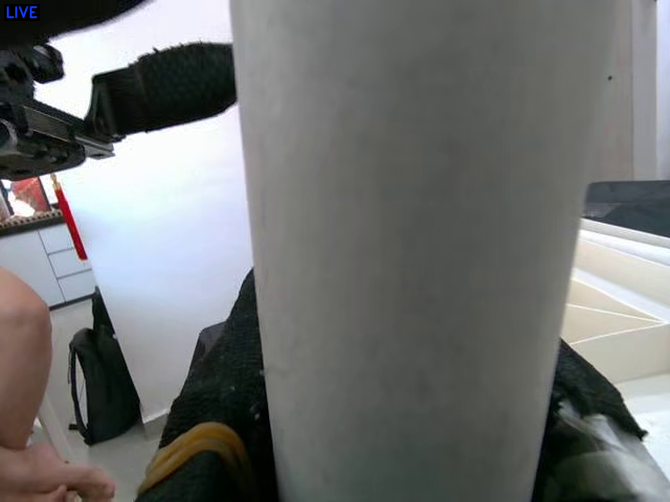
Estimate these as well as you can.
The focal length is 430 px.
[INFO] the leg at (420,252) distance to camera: 0.049m
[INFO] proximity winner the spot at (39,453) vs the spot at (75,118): The spot at (75,118)
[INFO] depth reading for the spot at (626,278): 0.350m
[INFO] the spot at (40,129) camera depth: 0.136m
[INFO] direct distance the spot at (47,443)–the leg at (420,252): 1.101m
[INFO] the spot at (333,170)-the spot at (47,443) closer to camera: The spot at (333,170)
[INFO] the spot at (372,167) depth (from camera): 0.046m
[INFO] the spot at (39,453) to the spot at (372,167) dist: 1.072m
